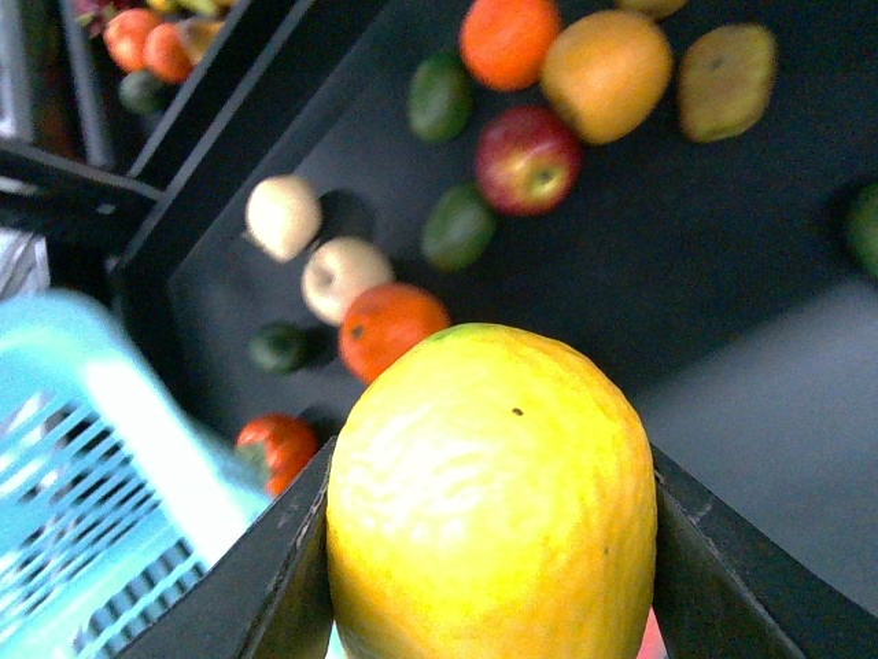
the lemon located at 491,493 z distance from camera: 68 mm.
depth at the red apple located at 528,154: 417 mm.
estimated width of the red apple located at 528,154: 81 mm.
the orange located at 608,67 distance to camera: 382 mm.
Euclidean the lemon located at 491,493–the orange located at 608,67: 394 mm.
